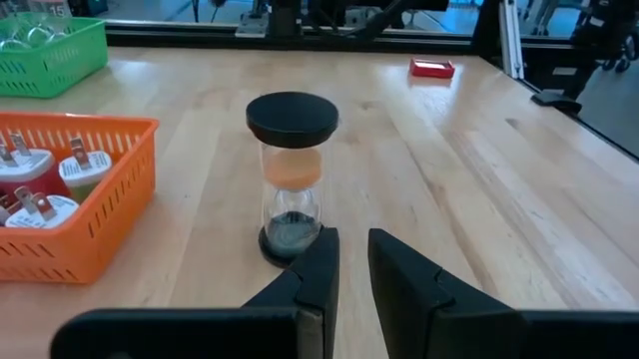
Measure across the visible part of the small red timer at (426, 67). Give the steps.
Physical size ≈ 6.6 cm
Opposite edges: (409, 66), (454, 70)
Apparent size = √((454 − 409)² + (70 − 66)²) = 45 px
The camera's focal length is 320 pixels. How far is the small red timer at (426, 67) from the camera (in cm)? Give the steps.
Distance = focal length × physical size / apparent size = 320 × 6.6 / 45 = 46.9 cm
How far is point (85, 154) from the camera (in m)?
0.21
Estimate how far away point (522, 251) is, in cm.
22.3
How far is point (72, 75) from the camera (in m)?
0.39
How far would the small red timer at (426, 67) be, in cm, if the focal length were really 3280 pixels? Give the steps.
Distance = focal length × physical size / apparent size = 3280 × 6.6 / 45 = 481.1 cm
